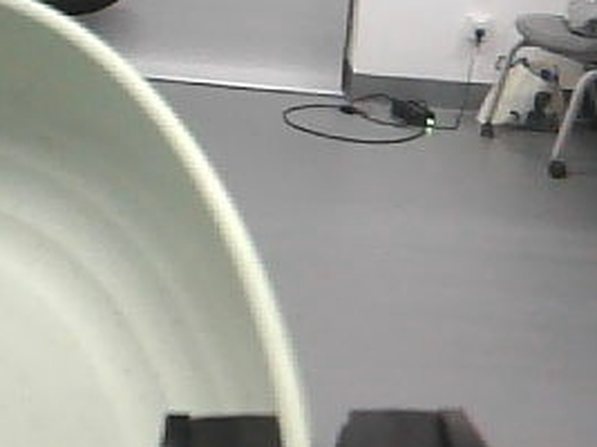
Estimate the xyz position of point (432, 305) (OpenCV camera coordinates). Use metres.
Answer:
(0.310, 0.188, 2.553)

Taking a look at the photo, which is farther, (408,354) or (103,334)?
(408,354)

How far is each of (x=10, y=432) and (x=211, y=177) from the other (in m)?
0.053

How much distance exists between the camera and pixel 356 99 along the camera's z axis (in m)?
4.109

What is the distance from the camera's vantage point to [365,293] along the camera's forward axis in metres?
2.583

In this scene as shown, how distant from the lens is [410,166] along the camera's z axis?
344.6 centimetres

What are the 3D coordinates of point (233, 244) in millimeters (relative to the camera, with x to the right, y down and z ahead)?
(-8, 3, 143)

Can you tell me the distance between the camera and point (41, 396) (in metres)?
0.167

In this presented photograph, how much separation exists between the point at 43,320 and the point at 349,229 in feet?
9.157

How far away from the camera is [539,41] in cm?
353.4

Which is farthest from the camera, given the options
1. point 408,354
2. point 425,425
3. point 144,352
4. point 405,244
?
point 405,244

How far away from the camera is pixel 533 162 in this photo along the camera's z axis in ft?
11.689

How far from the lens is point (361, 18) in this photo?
400.7cm

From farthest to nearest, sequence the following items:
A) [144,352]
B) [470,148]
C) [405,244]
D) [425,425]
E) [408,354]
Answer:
[470,148] → [405,244] → [408,354] → [144,352] → [425,425]

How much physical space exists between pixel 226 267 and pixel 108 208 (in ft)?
0.104

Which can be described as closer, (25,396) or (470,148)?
(25,396)

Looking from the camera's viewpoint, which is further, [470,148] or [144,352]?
[470,148]

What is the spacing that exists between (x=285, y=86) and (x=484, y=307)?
184.7 centimetres

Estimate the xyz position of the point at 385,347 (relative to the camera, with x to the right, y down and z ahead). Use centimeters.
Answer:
(18.4, 26.2, 234.0)

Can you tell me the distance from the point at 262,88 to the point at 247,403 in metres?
4.070

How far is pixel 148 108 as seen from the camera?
0.495 ft

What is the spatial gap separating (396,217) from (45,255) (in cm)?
288.6

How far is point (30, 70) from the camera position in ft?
0.546
